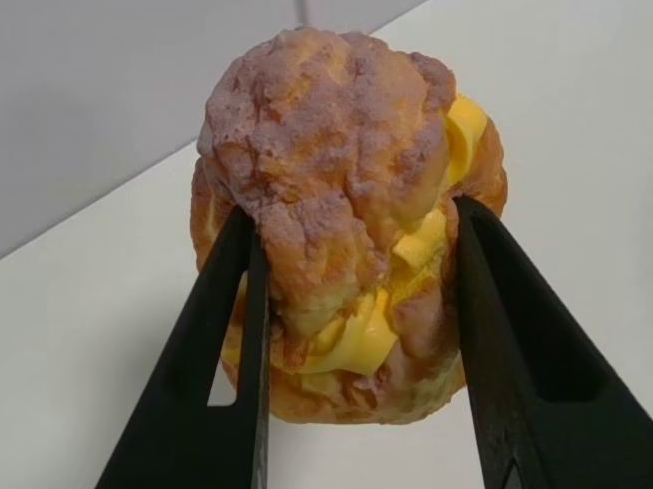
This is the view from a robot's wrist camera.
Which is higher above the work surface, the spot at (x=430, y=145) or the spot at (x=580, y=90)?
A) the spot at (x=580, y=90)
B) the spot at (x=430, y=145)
B) the spot at (x=430, y=145)
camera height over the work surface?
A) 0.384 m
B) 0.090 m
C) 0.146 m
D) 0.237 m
D) 0.237 m
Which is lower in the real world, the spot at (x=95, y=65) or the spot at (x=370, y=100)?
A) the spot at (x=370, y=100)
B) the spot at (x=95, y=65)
B) the spot at (x=95, y=65)
